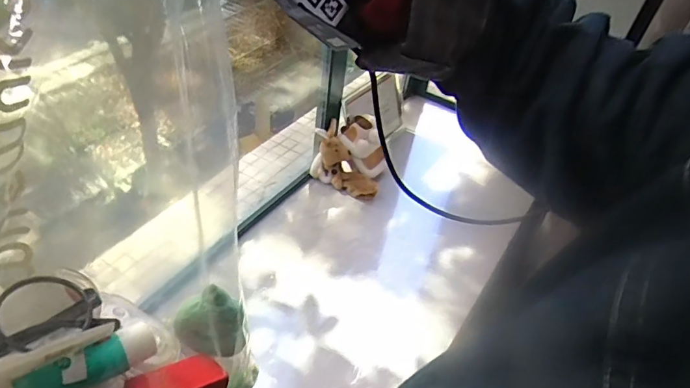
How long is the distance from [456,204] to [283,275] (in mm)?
627

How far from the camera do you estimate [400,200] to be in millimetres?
1437

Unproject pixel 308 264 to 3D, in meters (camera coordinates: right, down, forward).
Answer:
(-0.100, 0.193, 1.281)

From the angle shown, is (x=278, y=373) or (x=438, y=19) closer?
(x=438, y=19)

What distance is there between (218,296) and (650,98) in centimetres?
28.0

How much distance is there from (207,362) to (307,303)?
0.846 metres

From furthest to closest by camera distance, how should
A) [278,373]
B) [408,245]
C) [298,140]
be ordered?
[298,140] > [408,245] > [278,373]

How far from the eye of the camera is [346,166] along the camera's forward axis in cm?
149.5

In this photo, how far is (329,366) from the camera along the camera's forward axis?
41.48 inches

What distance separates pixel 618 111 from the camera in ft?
0.903

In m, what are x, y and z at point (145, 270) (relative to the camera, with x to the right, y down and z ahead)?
(-0.504, 0.194, 1.175)

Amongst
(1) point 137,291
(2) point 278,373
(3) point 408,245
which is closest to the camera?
(2) point 278,373

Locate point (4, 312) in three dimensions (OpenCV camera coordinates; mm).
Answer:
(-194, 68, 260)

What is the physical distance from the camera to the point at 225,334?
31.9 centimetres

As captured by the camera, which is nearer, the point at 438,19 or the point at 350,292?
the point at 438,19

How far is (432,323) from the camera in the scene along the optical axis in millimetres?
1146

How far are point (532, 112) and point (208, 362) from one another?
0.281 m

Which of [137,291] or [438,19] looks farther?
[137,291]

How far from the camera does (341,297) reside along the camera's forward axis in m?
1.191

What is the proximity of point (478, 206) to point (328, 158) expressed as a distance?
0.501m

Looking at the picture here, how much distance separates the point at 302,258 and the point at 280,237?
0.294 ft

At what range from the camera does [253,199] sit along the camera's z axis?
4.739ft

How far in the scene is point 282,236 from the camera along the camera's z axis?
132.5 cm
